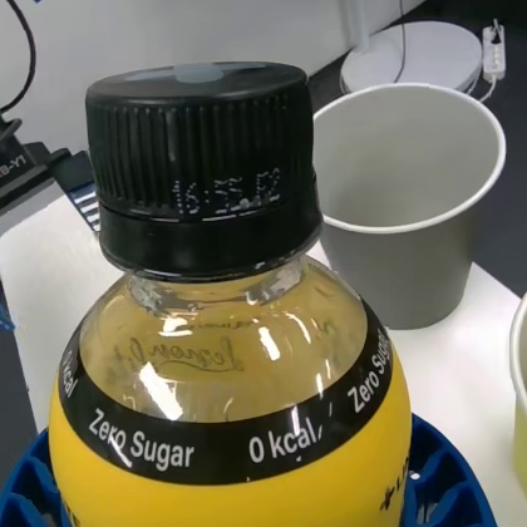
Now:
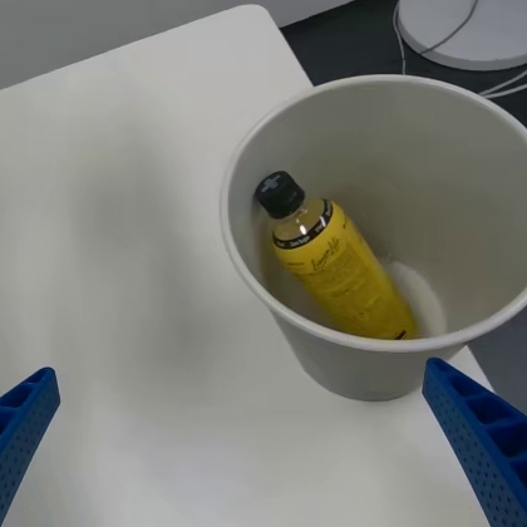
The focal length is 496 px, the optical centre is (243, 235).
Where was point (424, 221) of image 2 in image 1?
[421, 188]
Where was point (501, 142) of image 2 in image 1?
[452, 108]
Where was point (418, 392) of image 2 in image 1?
[457, 310]
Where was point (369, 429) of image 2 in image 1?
[430, 346]
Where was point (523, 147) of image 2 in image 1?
[466, 104]
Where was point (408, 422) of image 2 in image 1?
[457, 332]
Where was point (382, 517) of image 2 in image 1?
[461, 401]
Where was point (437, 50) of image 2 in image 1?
hidden
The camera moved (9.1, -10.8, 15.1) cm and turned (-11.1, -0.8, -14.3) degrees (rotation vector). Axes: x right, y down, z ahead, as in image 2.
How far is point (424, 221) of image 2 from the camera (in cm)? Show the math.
Same point in image 1: (421, 188)
Lens distortion: small
Corrected for the turn = (421, 188) rotated by (11.1, 0.8, 14.3) degrees = (453, 137)
Shift in y = 137 - 221 = -84 px
Pixels from centre = 137 - 235 = -98 px
Depth = (focal length · move down - pixels from centre · move ahead) / shift = (496 · (-10.8) - (-98) · 15.1) / (-84) = (-5356.8 - (-1479.8)) / (-84) = -3877 / (-84) = 46.2 cm
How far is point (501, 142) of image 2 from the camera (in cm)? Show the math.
Same point in image 1: (452, 108)
Lens distortion: small
Corrected for the turn = (452, 108) rotated by (11.1, 0.8, 14.3) degrees = (512, 61)
Shift in y = 61 - 142 = -81 px
Pixels from centre = 61 - 235 = -174 px
Depth = (focal length · move down - pixels from centre · move ahead) / shift = (496 · (-10.8) - (-174) · 15.1) / (-81) = (-5356.8 - (-2627.4)) / (-81) = -2729.4 / (-81) = 33.7 cm
